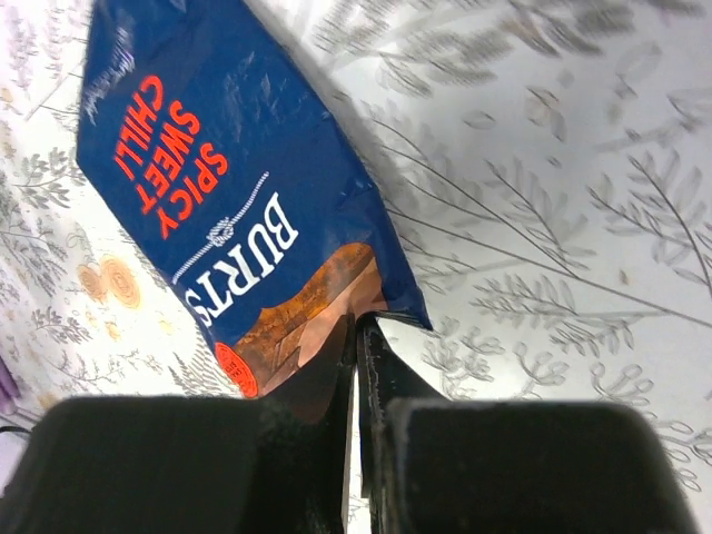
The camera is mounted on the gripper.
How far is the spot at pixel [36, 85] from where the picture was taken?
approximately 23.7 cm
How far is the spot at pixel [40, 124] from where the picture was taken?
approximately 25.1 cm
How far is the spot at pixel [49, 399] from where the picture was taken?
approximately 47.1 cm
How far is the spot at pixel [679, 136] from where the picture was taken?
approximately 10.3 cm
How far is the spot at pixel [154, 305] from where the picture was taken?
approximately 26.7 cm
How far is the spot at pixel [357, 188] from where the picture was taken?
approximately 13.7 cm
